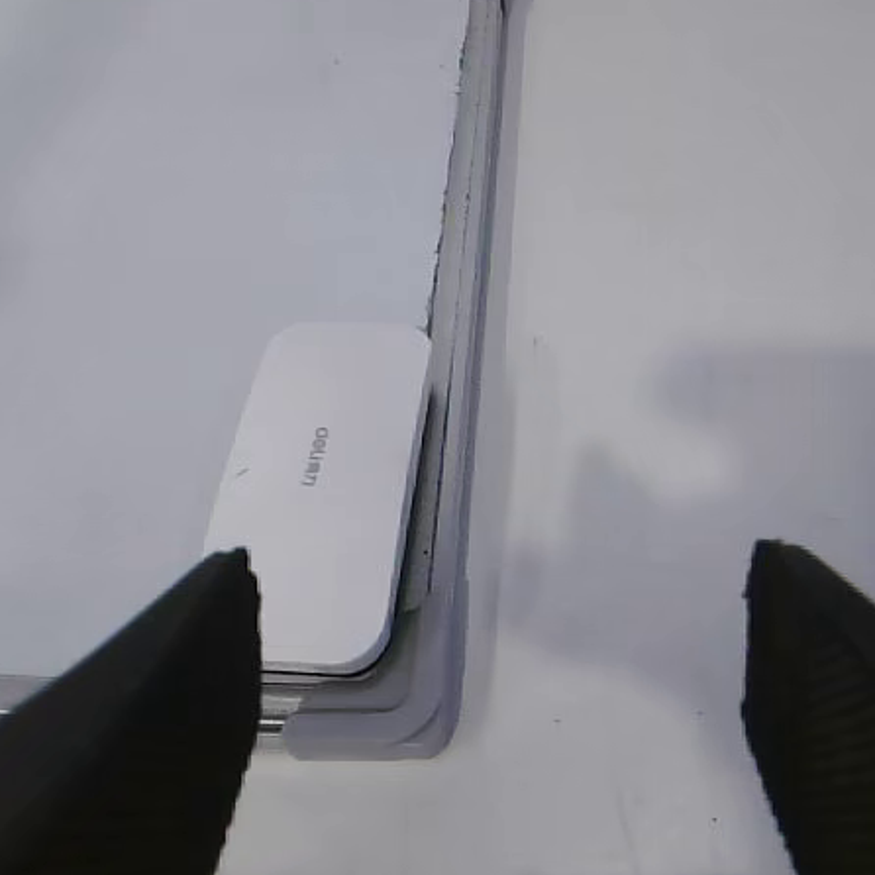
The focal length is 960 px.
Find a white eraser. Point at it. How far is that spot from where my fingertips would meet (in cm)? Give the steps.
Where the fingertips would meet: pixel (497, 607), depth ≈ 12.1 cm
White eraser: pixel (316, 485), depth ≈ 31.7 cm
Forward = object depth - fingertip depth = 31.7 - 12.1 = 19.6 cm
Right of the fingertips ≈ -6.1 cm
Down from the fingertips ≈ 0.1 cm
Distance = √(forward² + right² + down²) = √(19.6² + (-6.1)² + 0.1²) = 20.5 cm
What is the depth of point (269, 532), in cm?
30.8
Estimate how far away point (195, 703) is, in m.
0.098
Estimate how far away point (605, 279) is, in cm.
41.9
